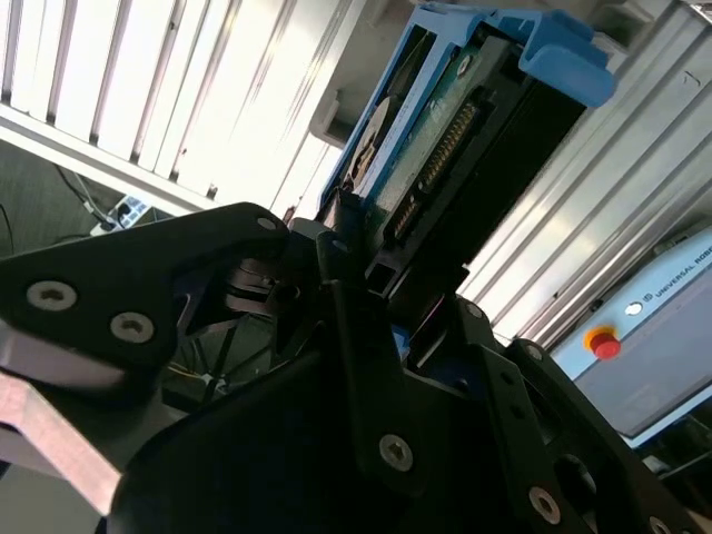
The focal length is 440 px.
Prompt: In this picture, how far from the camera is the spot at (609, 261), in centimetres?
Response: About 49.3cm

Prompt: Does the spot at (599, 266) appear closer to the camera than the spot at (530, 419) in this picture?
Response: No

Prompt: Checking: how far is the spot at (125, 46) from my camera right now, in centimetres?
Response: About 38.2cm

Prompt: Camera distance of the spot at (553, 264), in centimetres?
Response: About 49.6cm

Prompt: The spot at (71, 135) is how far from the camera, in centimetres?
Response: About 42.2cm

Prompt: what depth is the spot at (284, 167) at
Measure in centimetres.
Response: About 44.0cm

